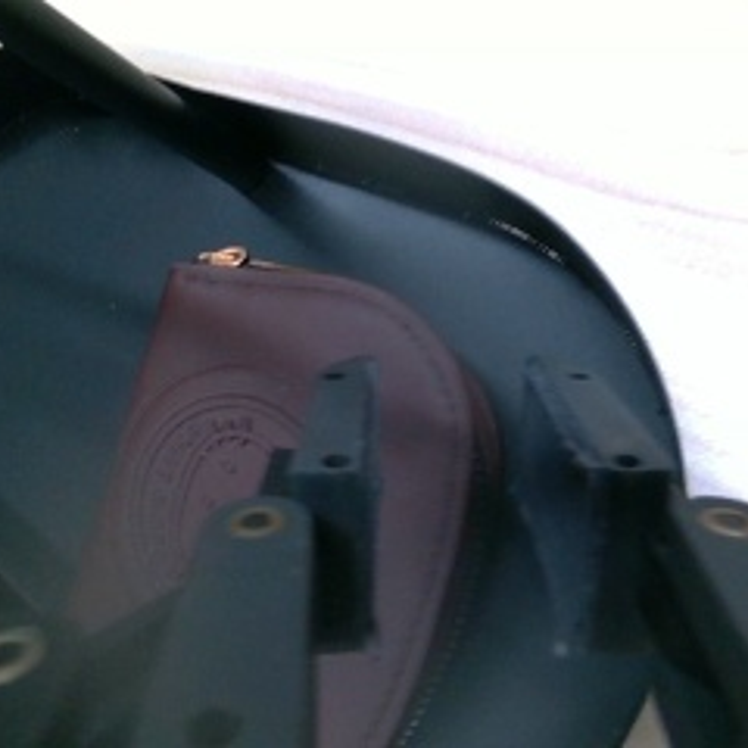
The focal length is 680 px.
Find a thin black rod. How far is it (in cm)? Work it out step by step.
Pixel: (119, 95)
Endpoints: (91, 100), (120, 55)
Apparent size = √((120 − 91)² + (100 − 55)²) = 54 px
Actual size ≈ 1.2 cm
Distance from the camera = focal length × actual size / apparent size = 680 × 1.2 / 54 = 15.1 cm
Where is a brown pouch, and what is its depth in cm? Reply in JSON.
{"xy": [257, 328], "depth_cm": 14.3}
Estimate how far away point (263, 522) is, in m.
0.073
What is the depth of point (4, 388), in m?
0.225
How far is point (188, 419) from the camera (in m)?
0.145
